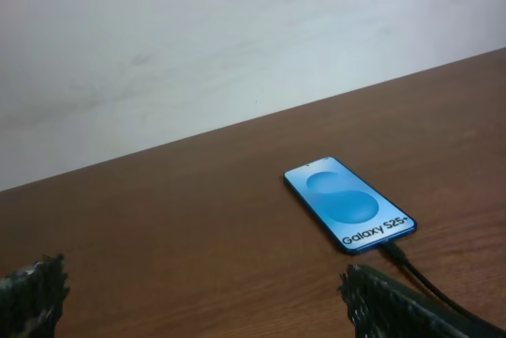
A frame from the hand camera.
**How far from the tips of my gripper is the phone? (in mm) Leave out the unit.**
268

